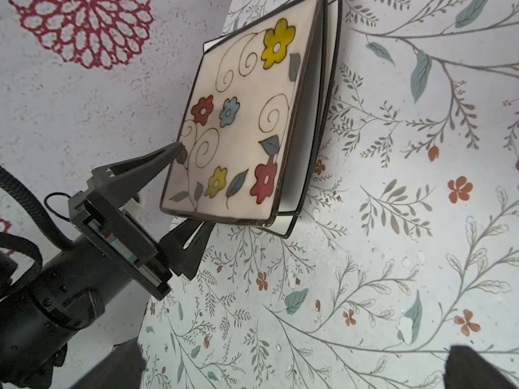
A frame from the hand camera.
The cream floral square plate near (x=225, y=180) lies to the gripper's left.
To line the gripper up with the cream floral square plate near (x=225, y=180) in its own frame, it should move 72 mm left and 62 mm down.
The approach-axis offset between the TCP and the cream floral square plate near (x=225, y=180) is 243 mm.
